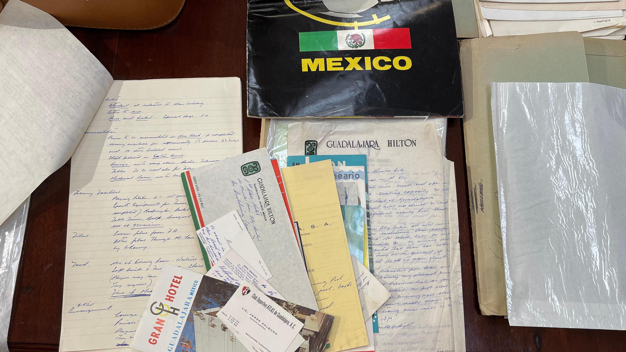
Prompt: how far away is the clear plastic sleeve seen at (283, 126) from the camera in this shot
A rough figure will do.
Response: 54 centimeters

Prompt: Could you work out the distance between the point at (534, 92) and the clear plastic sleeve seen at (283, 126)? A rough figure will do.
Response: 32 centimeters

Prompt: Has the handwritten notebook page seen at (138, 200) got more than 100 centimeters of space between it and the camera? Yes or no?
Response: No

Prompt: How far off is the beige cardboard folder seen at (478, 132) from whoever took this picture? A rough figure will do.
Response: 53 centimeters

